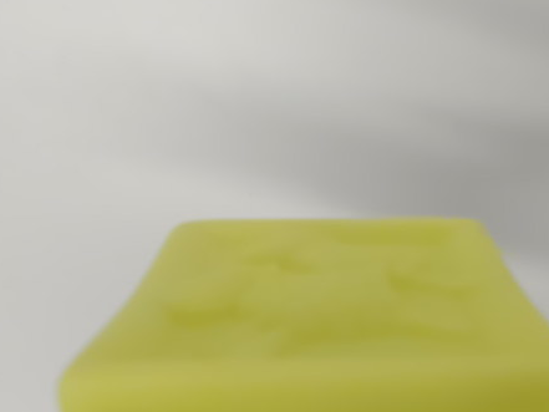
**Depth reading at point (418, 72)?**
10.3 inches

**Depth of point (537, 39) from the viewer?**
9.9 inches

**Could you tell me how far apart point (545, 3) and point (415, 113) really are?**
2.7 inches

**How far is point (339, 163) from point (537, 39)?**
3.8 inches

